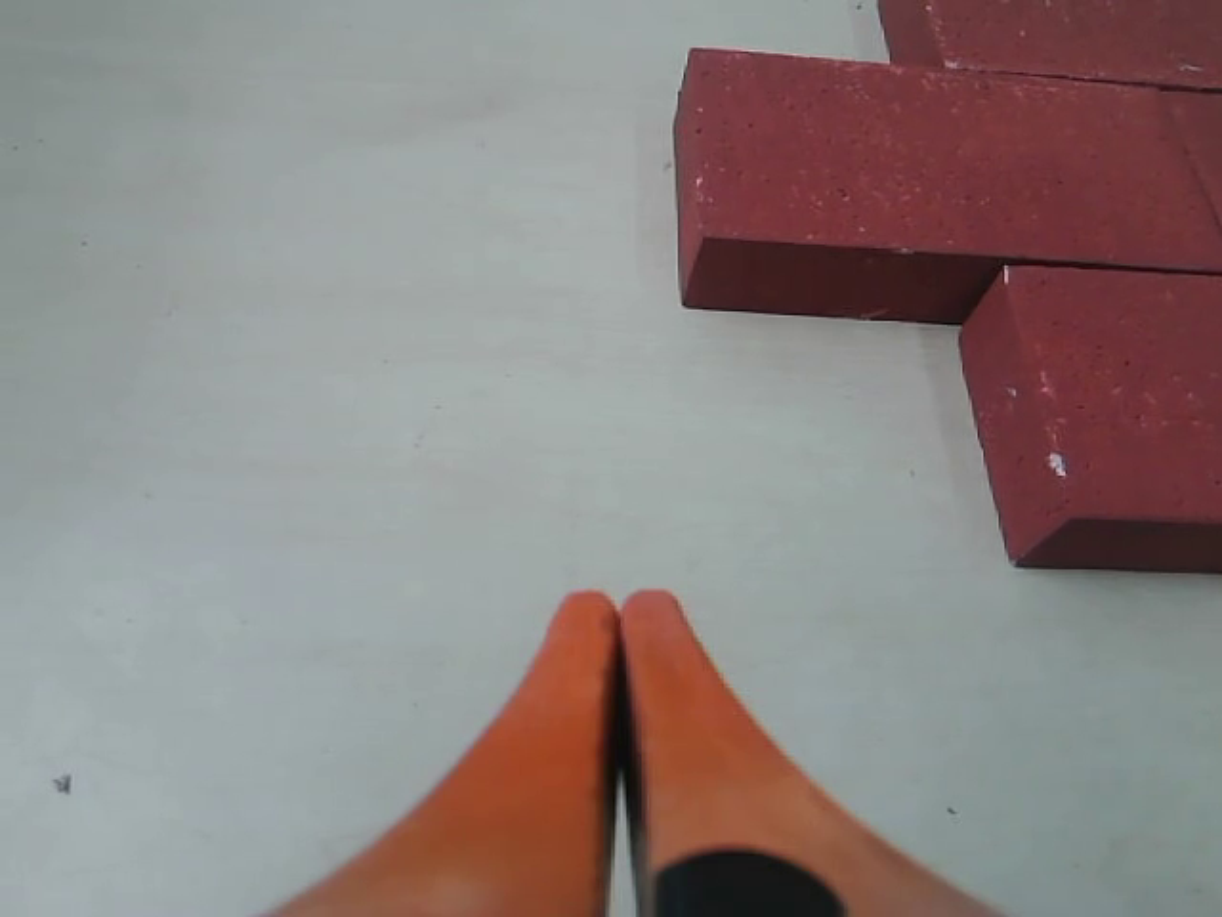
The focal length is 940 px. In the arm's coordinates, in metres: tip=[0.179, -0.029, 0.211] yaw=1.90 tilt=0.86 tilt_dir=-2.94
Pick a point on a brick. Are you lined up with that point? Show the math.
Brick: pixel (1093, 367)
Going straight down, the gripper lands at: (509, 822)
Error right in the image ≈ 0.220 m
Error up in the image ≈ 0.167 m
Image right, in the arm's axes = (cos(yaw), sin(yaw)) = (cos(1.90), sin(1.90)) = (-0.323, 0.946)
Image up, in the arm's axes = (-sin(yaw), cos(yaw)) = (-0.946, -0.323)
Move = error right · image right + error up · image up = 0.220 · (-0.323, 0.946) + 0.167 · (-0.946, -0.323) = (-0.229, 0.154) m
New position = tip + move = (0.179, -0.029) + (-0.229, 0.154) = (-0.050, 0.125) m
Length of the move = √((-0.229)² + 0.154²) = 0.276 m
Lined up (within 0.02 m)? 0.276 ≥ 0.02, so no
